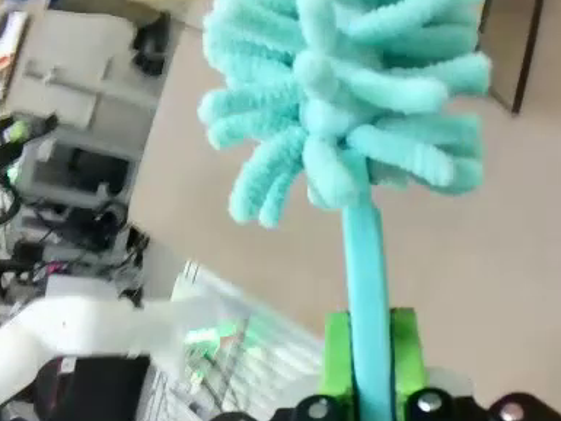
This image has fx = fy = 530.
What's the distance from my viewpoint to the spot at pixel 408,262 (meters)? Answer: 0.68 meters
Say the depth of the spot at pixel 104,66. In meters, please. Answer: 3.30 meters
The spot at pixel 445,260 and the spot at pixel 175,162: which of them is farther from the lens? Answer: the spot at pixel 175,162
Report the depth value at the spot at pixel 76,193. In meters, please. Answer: 2.29 meters
